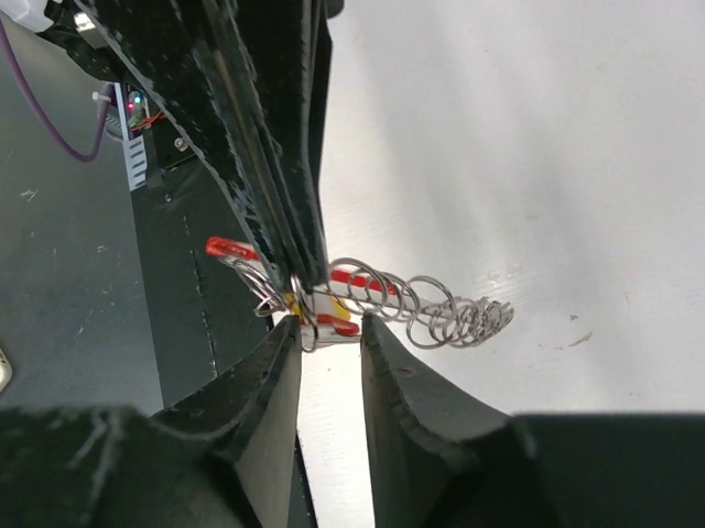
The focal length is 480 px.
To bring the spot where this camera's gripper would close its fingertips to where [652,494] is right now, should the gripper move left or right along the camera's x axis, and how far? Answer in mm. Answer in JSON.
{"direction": "right", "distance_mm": 26}

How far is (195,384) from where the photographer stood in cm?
44.3

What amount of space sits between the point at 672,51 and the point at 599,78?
4.8cm

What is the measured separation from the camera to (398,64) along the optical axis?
41.4cm

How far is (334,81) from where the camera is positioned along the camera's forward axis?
434 millimetres

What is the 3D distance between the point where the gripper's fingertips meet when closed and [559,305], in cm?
25.2

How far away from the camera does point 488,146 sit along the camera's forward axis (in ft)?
1.24

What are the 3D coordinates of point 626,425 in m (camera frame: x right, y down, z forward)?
(0.019, 0.011, 0.033)

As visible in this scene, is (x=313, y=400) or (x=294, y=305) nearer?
(x=294, y=305)

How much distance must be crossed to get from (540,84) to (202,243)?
327 millimetres

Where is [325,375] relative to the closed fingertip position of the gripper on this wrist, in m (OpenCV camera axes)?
(-0.016, 0.075, 0.252)

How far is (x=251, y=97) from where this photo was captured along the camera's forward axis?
0.335ft

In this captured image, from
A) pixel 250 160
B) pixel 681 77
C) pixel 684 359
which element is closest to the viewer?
pixel 250 160

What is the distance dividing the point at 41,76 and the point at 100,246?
0.836 ft

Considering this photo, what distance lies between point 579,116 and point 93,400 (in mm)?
526

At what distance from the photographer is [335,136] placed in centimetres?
42.6

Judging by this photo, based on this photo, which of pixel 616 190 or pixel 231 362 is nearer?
pixel 616 190

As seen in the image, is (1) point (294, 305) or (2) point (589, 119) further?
(2) point (589, 119)

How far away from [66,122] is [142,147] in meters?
0.13

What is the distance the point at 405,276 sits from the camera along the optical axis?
1.273 ft

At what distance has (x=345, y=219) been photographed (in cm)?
41.2

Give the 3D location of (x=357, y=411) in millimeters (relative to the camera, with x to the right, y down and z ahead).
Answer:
(4, 121, 387)

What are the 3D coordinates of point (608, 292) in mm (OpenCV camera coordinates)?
(179, 20, 338)

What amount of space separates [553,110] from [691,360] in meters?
0.20

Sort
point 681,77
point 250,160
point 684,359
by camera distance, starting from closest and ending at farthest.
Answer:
point 250,160, point 684,359, point 681,77

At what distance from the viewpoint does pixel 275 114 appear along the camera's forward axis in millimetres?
105

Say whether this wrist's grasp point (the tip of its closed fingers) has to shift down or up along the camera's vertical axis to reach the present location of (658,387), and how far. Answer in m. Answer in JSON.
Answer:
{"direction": "down", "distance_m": 0.063}
